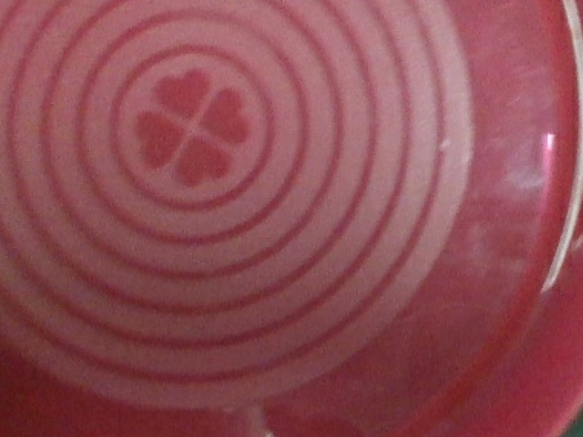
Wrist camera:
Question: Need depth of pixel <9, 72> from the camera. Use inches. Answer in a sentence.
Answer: It's 7.7 inches away.

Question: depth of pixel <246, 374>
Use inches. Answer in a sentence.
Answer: I'd say 7.5 inches.

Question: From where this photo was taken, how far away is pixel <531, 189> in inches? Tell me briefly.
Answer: Somewhere near 7.3 inches.

